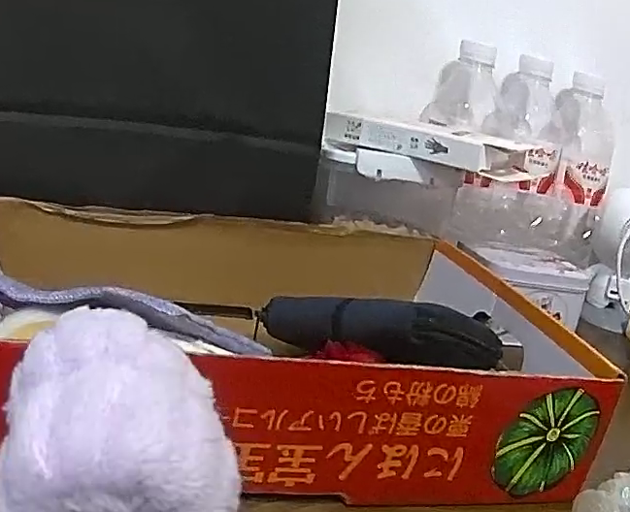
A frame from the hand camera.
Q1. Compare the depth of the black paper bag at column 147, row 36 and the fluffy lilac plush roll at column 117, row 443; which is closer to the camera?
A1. The fluffy lilac plush roll.

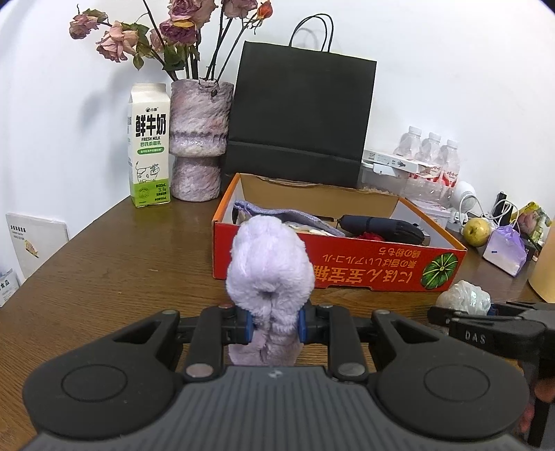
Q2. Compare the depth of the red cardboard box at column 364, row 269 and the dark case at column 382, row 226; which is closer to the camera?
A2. The red cardboard box.

